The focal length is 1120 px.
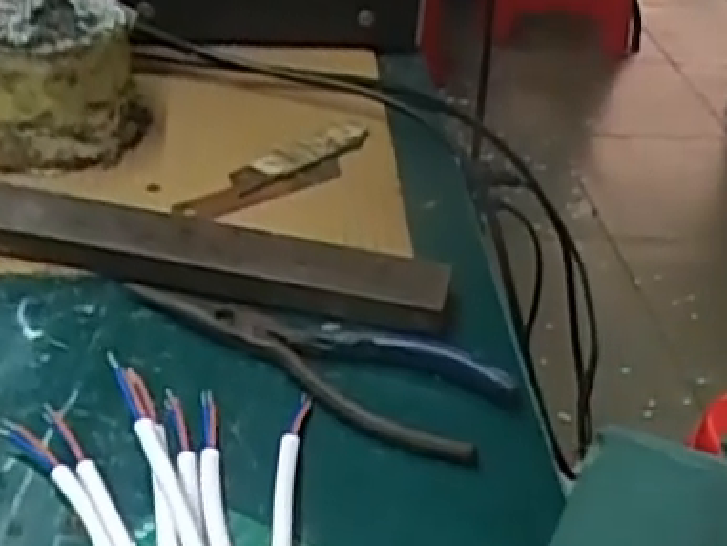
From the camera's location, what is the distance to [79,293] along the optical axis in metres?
0.459

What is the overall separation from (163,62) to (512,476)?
0.335m

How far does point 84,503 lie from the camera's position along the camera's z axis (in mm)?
358

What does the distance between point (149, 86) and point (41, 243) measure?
16.8 cm

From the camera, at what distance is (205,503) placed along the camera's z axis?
1.180 feet

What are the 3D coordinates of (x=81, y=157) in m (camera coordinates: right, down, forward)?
(-0.129, -0.052, 0.527)

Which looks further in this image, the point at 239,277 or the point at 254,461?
the point at 239,277

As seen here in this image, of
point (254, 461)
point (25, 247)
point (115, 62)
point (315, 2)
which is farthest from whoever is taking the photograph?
point (315, 2)

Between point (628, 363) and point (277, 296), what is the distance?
123.1cm

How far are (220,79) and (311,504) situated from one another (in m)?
0.311

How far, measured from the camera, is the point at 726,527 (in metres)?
0.148

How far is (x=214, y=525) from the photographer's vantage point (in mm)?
350

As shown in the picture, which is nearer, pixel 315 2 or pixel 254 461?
pixel 254 461

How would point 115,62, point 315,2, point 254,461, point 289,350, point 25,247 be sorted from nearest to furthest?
point 254,461, point 289,350, point 25,247, point 115,62, point 315,2

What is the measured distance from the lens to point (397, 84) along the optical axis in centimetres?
61.7

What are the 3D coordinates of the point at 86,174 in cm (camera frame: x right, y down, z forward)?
(-12.6, -4.5, 52.6)

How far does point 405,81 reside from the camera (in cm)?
62.3

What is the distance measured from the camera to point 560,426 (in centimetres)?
153.7

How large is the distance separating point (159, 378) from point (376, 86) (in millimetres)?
250

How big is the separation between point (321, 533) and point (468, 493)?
2.09 inches

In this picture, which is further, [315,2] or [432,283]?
[315,2]

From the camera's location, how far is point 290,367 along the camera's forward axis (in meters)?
0.421

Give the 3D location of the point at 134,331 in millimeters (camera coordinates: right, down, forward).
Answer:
(-88, 23, 441)
